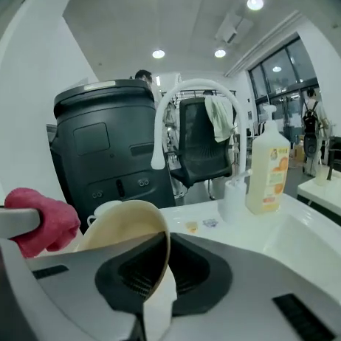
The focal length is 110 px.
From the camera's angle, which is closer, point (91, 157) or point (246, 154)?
point (246, 154)

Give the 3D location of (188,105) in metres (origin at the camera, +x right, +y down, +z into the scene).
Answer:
(0.116, -0.413, 0.652)

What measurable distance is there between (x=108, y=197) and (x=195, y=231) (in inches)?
16.74

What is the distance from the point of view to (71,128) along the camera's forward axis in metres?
0.388

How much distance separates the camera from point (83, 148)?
1.373ft

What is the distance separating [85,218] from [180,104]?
2.797ft

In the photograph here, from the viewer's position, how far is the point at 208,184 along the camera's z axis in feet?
4.750

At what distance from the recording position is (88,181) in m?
0.444

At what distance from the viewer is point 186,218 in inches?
12.79

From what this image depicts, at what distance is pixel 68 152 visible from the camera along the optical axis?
0.400m

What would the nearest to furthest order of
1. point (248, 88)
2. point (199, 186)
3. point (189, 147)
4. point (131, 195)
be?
point (131, 195), point (189, 147), point (199, 186), point (248, 88)

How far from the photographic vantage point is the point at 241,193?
0.261 metres

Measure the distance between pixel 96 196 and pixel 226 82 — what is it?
803.6cm

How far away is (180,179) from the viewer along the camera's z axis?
933 millimetres

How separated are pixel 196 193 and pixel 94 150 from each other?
56.62 inches

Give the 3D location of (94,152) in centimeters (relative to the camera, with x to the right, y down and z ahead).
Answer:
(-34.0, -8.5, 43.7)

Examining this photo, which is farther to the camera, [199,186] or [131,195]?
[199,186]
